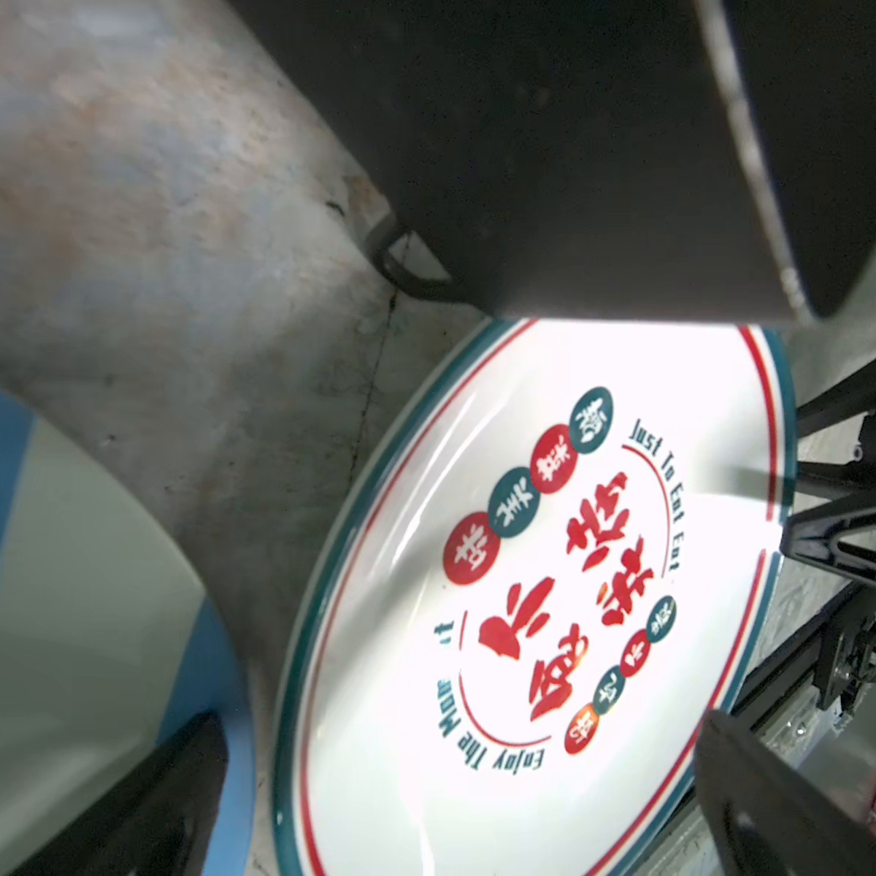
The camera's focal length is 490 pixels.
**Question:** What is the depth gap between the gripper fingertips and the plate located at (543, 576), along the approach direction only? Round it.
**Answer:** 5 centimetres

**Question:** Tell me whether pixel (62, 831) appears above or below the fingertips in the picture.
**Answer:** below

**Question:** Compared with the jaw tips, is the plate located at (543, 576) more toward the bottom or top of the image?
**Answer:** top

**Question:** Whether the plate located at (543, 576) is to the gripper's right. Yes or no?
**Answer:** yes

